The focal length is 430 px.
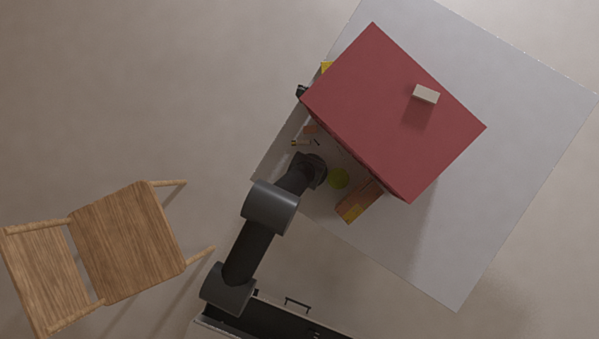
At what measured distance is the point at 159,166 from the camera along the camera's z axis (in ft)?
7.608

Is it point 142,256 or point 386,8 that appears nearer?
point 386,8

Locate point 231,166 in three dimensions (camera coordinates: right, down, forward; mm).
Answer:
(-359, -17, 2278)

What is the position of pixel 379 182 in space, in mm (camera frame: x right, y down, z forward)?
(290, 47, 1565)

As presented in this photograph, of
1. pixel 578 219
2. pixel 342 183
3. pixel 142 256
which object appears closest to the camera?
pixel 342 183

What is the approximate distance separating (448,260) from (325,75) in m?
0.833

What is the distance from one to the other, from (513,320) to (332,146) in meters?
1.352

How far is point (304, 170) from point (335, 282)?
1126 mm

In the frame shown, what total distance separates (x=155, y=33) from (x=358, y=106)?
1585 millimetres

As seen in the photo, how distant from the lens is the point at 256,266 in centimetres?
99.6

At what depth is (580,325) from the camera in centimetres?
209.3

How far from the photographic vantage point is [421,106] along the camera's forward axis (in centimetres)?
115.2

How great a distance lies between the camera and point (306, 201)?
160.5 centimetres

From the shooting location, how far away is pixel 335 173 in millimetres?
1526

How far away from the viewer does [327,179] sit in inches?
61.21

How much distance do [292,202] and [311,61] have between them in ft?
4.741

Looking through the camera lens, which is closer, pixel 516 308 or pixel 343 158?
pixel 343 158

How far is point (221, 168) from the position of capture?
2.283m

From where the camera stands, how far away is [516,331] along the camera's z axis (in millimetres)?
2124

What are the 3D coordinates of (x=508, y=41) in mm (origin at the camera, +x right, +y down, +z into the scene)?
(1029, -632, 2133)

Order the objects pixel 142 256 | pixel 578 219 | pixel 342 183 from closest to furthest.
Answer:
pixel 342 183 < pixel 142 256 < pixel 578 219

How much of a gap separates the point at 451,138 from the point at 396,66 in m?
0.242

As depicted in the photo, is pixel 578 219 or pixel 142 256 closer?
pixel 142 256
